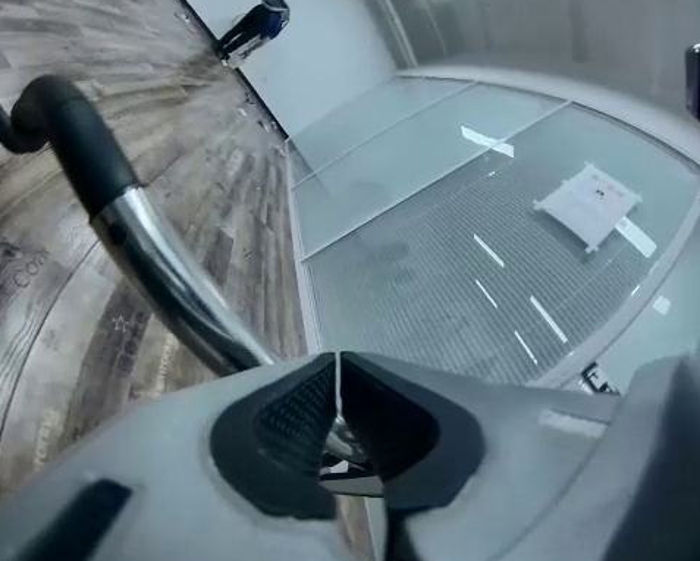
distance from the spot at (x=435, y=129) to the spot at (x=471, y=63)? (Unit: meters) Answer: about 1.95 meters
camera to the spot at (x=310, y=328) distance pls
(Unit: meters) Answer: about 1.10 meters
distance from camera to the spot at (x=411, y=194)? (Unit: meters) Answer: about 1.28 meters
depth of the spot at (x=225, y=112) relative to the spot at (x=438, y=212), how much more
(Unit: meters) Answer: about 0.28 meters
quick q: the spot at (x=198, y=229) under 0.46 meters from the cam? (yes/no) Answer: no
What's the camera depth reading for the spot at (x=435, y=129)? (Unit: meters) Answer: about 1.52 meters
How far into the scene is the spot at (x=471, y=63), counting from the camera? (Unit: meters) Answer: about 1.97 meters
